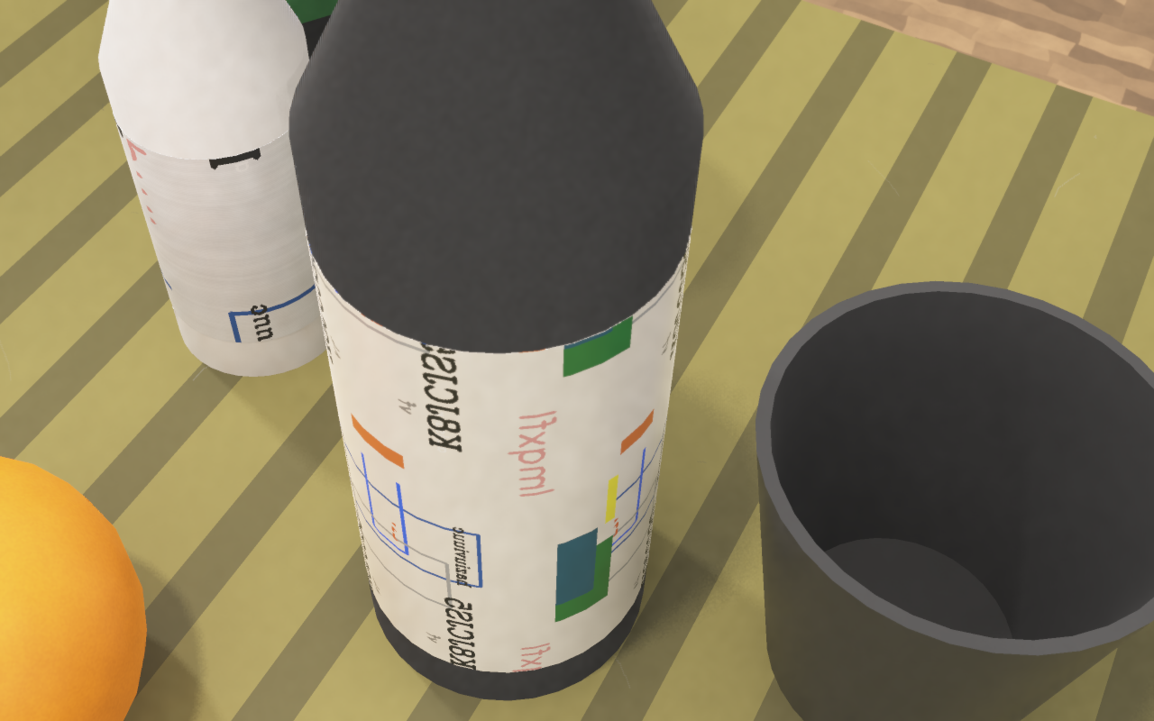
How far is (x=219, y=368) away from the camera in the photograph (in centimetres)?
38.4

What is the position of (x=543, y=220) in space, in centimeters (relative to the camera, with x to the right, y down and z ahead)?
(-0.5, -2.1, 20.6)

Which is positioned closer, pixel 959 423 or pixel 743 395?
pixel 959 423

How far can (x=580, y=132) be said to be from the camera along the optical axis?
0.664 feet

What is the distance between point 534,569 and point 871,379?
9.1 cm

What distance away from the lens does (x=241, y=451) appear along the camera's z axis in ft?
1.209

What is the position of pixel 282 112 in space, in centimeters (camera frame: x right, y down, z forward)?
(-6.9, -5.8, 32.3)

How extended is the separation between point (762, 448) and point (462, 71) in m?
0.109

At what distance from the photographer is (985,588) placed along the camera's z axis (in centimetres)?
34.4

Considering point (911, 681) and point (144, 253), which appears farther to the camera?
point (144, 253)

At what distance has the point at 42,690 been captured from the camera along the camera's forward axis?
26.5 centimetres

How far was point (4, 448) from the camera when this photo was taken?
36.7 centimetres

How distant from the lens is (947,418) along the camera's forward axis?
0.323 m

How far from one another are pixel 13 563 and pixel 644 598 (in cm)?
14.9

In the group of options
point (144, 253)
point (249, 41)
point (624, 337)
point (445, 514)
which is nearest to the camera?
point (624, 337)

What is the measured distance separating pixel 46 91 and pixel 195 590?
0.668 ft

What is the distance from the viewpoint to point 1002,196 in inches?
17.26
